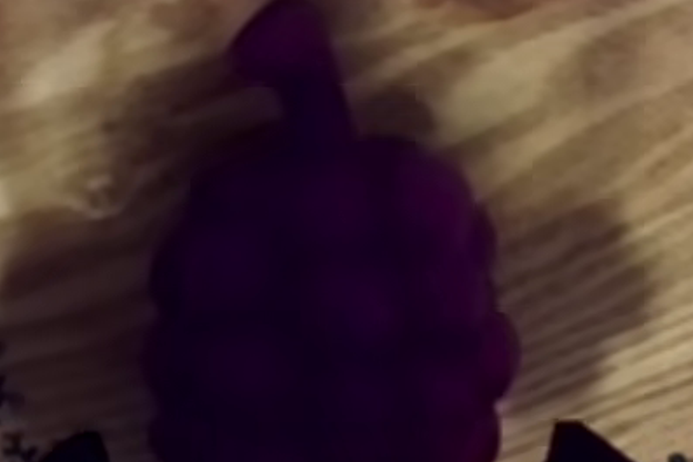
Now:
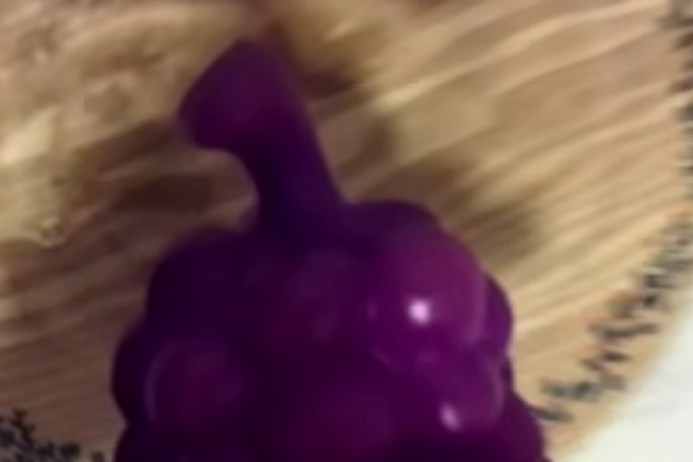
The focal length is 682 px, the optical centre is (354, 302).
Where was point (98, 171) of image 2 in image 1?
[171, 112]
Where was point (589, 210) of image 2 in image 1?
out of view
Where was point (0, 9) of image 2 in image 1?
out of view
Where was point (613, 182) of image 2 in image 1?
out of view
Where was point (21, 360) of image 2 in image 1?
[60, 373]
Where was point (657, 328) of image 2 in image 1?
out of view
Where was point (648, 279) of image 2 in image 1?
out of view
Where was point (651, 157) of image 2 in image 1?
out of view
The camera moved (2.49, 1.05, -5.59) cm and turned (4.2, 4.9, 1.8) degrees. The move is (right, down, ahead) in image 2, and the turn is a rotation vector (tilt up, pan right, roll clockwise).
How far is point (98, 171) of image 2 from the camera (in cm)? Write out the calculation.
Match in image 1: (171, 112)
Lens distortion: too large to triangulate
Estimated depth ≈ 18.2 cm
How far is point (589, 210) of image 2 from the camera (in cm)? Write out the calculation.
Match in image 1: out of view, so can't triangulate
Estimated depth ≈ 21.4 cm
